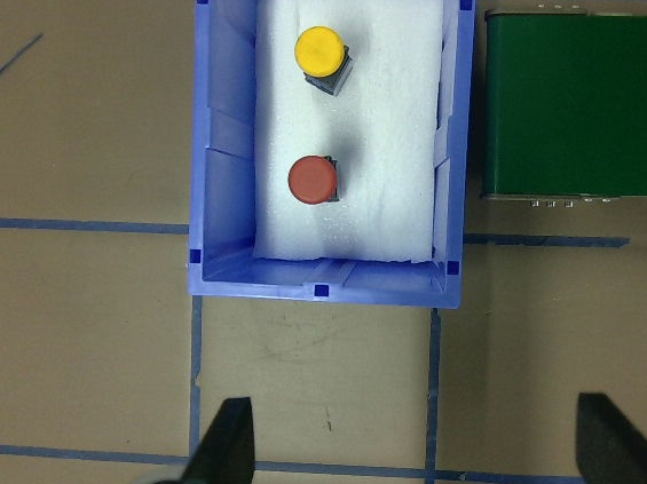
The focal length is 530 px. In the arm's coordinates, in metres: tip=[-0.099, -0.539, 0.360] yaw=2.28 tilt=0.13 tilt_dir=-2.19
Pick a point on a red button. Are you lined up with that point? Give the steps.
Red button: pixel (312, 177)
Where the gripper would land: (399, 301)
Error right in the image ≈ -0.065 m
Error up in the image ≈ 0.094 m
Image right, in the arm's axes = (cos(yaw), sin(yaw)) = (cos(2.28), sin(2.28)) = (-0.651, 0.759)
Image up, in the arm's axes = (-sin(yaw), cos(yaw)) = (-0.759, -0.651)
Move = error right · image right + error up · image up = -0.065 · (-0.651, 0.759) + 0.094 · (-0.759, -0.651) = (-0.029, -0.111) m
New position = tip + move = (-0.099, -0.539) + (-0.029, -0.111) = (-0.128, -0.650) m
Distance to move = √((-0.029)² + (-0.111)²) = 0.115 m
Lined up (within 0.02 m)? 0.115 ≥ 0.02, so no
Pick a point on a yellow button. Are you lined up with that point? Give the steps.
Yellow button: pixel (318, 46)
Where the gripper would land: (399, 301)
Error right in the image ≈ -0.058 m
Error up in the image ≈ 0.196 m
Image right, in the arm's axes = (cos(yaw), sin(yaw)) = (cos(2.28), sin(2.28)) = (-0.651, 0.759)
Image up, in the arm's axes = (-sin(yaw), cos(yaw)) = (-0.759, -0.651)
Move = error right · image right + error up · image up = -0.058 · (-0.651, 0.759) + 0.196 · (-0.759, -0.651) = (-0.111, -0.172) m
New position = tip + move = (-0.099, -0.539) + (-0.111, -0.172) = (-0.210, -0.711) m
Distance to move = √((-0.111)² + (-0.172)²) = 0.205 m
Lined up (within 0.02 m)? 0.205 ≥ 0.02, so no
